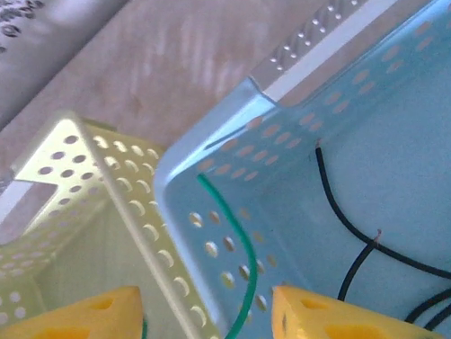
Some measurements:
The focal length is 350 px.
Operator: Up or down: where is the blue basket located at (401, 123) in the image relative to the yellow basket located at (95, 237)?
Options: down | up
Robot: up
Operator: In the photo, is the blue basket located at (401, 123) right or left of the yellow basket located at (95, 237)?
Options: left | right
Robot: right
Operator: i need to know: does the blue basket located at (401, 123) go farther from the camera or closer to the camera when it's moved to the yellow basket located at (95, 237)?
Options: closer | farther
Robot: farther
